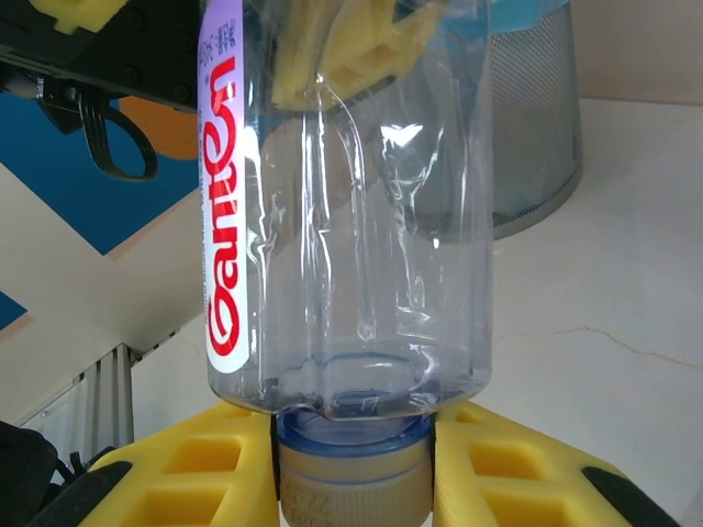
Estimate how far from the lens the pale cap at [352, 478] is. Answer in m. 0.070
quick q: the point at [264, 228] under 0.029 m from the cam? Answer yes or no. No.
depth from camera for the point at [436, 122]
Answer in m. 0.071
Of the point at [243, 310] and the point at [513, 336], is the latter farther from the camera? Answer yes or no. Yes.
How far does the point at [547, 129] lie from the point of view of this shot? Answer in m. 0.387
